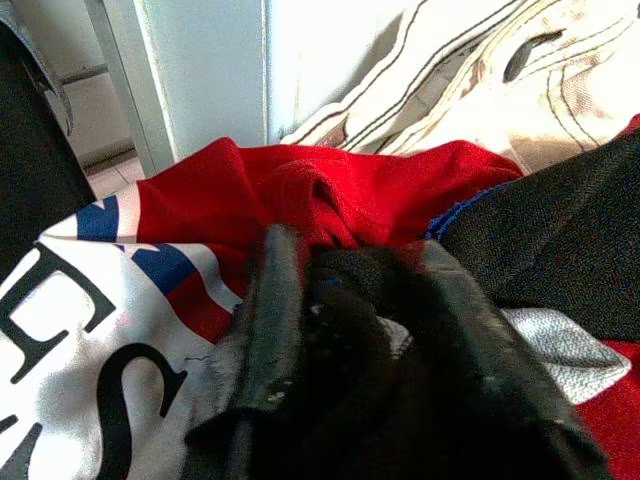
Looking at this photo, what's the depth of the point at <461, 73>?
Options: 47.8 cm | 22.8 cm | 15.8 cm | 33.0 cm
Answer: 15.8 cm
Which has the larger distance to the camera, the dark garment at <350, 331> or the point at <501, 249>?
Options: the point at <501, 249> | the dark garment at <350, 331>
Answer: the point at <501, 249>
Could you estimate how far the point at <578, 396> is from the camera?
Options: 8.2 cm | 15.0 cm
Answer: 8.2 cm
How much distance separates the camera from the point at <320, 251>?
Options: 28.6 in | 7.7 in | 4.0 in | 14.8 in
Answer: 4.0 in
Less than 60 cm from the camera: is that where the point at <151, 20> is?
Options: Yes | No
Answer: Yes
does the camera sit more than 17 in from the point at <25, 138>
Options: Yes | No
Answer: No
